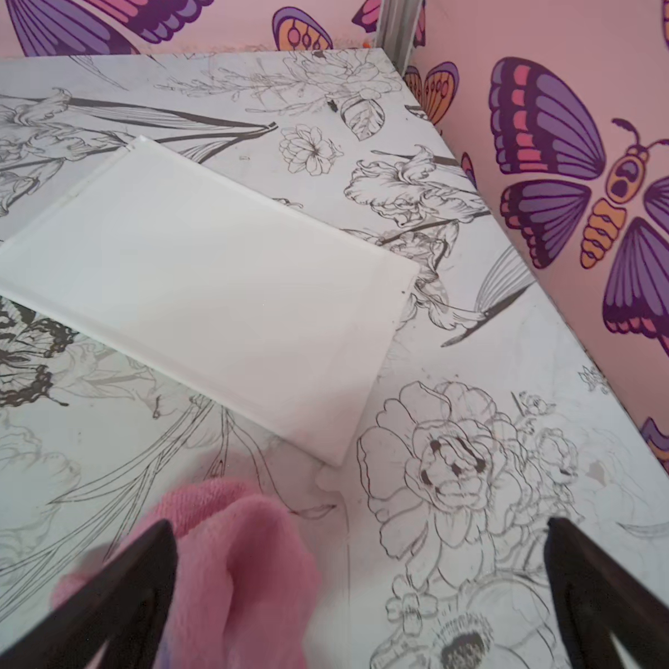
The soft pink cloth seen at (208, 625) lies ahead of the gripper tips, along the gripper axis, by 10 mm.
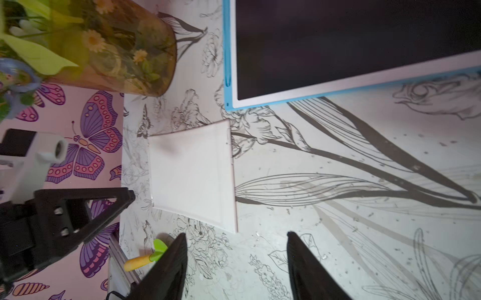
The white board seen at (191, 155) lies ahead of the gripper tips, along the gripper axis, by 207 mm.
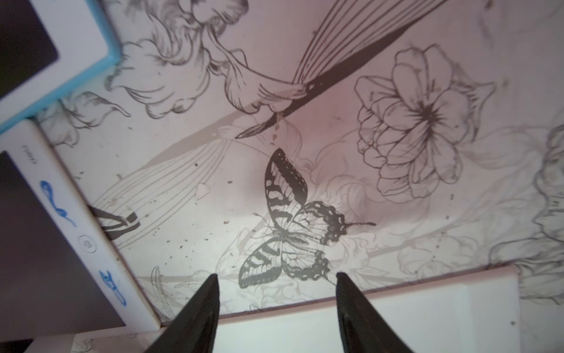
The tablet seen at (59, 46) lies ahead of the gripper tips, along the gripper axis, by 54 mm.
